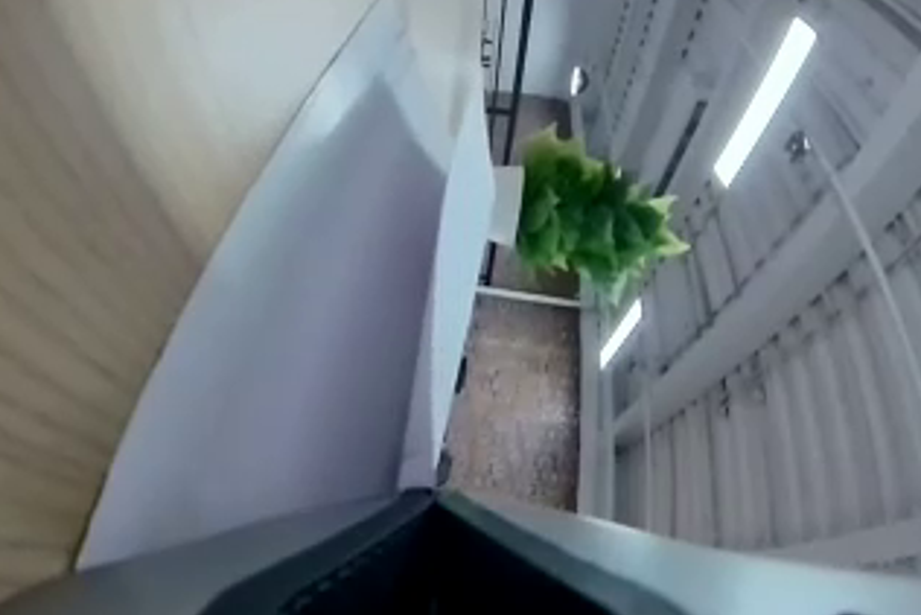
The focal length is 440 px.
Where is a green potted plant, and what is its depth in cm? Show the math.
Position in the image: (587, 217)
Opposite edges: (522, 187), (653, 264)
Span in pixels = √((653 - 522)² + (264 - 187)²) = 152 px
True span ≈ 18.5 cm
Depth = focal length · true span / span in pixels = 440 · 18.5 / 152 = 53.6 cm
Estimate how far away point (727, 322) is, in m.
2.76
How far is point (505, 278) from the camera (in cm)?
506.8
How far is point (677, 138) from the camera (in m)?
4.05
